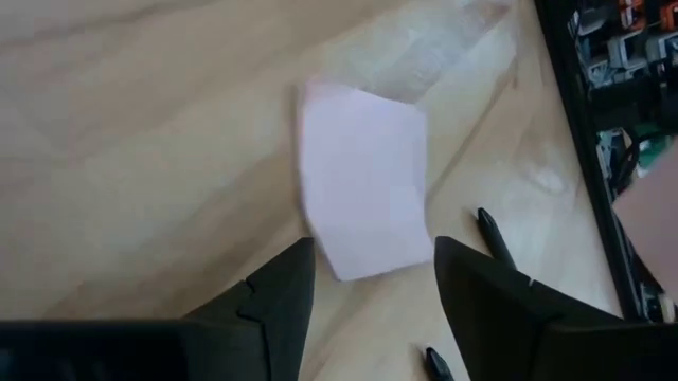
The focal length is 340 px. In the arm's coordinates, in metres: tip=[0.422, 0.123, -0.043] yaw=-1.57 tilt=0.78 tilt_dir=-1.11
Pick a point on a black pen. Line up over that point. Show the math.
Black pen: at (488, 228)
Going straight down, the gripper lands at: (325, 240)
Gap right in the image: about 0.120 m
Gap up in the image: about -0.006 m, after correcting for the viewing angle (in raw pixels, the point is above the landing spot)
Image right, in the arm's axes = (cos(yaw), sin(yaw)) = (cos(-1.57), sin(-1.57)) = (0.001, -1.000)
Image up, in the arm's axes = (-sin(yaw), cos(yaw)) = (1.000, 0.001)
Move = gap right * image right + gap up * image up = 0.120 * (0.001, -1.000) + (-0.006) * (1.000, 0.001) = (-0.006, -0.120) m
Target = tip + move = (0.422, 0.123) + (-0.006, -0.120) = (0.416, 0.003) m
Distance to move = sqrt((-0.006)^2 + (-0.120)^2) = 0.120 m
Lined up before the move (within 0.02 m)? 0.120 >= 0.02, so no
